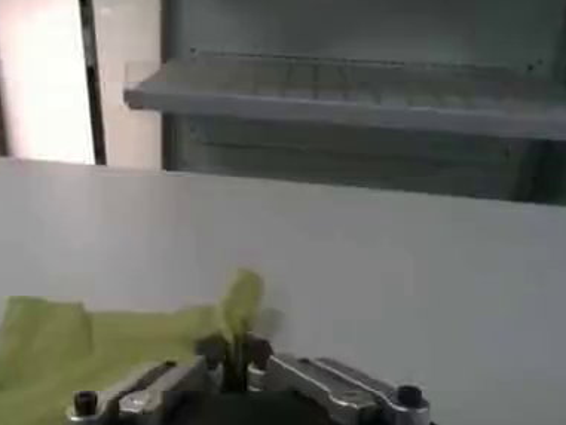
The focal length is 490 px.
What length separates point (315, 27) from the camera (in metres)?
1.200

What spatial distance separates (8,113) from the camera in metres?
1.639

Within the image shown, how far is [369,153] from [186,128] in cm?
49.2

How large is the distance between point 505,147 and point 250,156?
645 mm

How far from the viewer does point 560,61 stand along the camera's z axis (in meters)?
1.174

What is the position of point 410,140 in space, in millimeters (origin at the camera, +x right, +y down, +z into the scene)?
(321, -182, 1327)

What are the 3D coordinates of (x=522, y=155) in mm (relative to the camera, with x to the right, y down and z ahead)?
(582, -137, 1303)

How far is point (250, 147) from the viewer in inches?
53.35

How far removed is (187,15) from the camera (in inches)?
47.73

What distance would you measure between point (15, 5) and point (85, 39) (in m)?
0.906

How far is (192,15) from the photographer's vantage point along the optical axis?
1215 millimetres

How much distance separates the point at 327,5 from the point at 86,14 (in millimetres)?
605

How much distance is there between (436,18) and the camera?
1200 mm

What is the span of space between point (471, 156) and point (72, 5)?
1217 millimetres

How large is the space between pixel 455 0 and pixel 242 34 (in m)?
0.483

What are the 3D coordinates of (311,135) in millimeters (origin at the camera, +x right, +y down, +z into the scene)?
(69, -199, 1331)

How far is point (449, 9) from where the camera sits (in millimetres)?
1189

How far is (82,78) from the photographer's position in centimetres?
155.6
